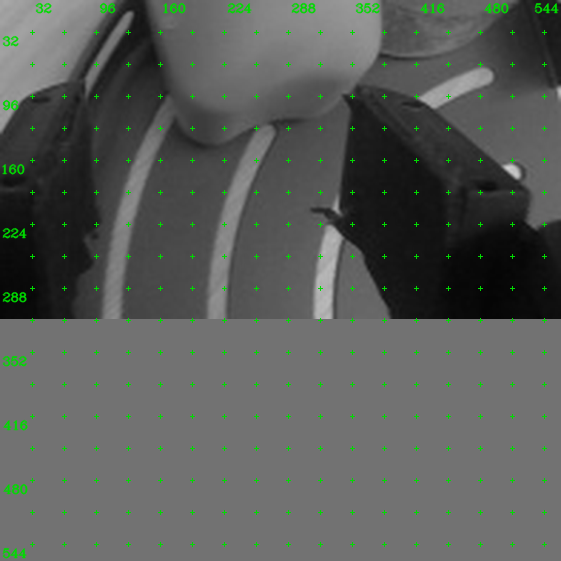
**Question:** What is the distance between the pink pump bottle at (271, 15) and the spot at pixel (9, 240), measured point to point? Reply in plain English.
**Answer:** It comes to 10.2 centimeters.

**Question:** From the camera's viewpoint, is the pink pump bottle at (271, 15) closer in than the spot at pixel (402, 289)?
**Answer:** No

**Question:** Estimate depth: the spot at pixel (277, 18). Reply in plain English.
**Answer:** I'd estimate 15.8 centimeters.

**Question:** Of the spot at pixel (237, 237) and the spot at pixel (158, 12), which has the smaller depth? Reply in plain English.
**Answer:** The nearer one is the spot at pixel (158, 12).

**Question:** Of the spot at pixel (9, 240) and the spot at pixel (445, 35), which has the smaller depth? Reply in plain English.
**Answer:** The spot at pixel (9, 240), by the look of it.

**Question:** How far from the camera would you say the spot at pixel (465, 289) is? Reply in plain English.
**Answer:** That's 8.4 centimeters.

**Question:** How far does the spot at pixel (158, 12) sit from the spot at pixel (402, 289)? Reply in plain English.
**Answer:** Roughly 11.5 centimeters.

